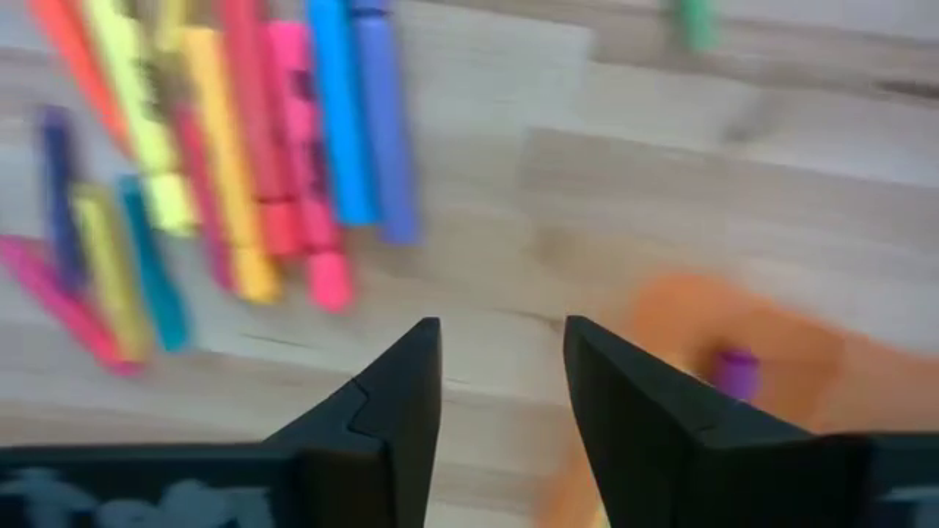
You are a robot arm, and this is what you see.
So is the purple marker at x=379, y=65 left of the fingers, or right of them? Left
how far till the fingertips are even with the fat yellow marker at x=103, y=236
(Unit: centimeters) ~11.9 centimeters
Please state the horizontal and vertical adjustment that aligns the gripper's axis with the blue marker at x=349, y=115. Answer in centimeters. 6.0 centimeters left, 4.3 centimeters up
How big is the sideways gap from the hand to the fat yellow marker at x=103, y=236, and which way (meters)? 0.184 meters left
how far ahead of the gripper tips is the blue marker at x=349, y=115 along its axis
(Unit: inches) ~4.4 inches
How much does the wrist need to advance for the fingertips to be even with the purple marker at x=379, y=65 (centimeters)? ~11.5 centimeters
